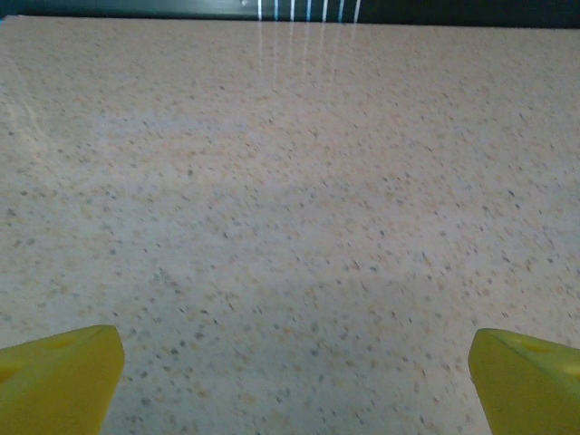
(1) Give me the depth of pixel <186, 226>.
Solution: 20.2 cm.
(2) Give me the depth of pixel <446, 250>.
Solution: 19.9 cm.
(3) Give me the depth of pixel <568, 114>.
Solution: 29.7 cm.
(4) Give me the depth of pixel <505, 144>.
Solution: 26.6 cm.
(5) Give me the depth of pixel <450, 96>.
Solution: 30.8 cm.
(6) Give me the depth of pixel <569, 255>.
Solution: 20.1 cm.
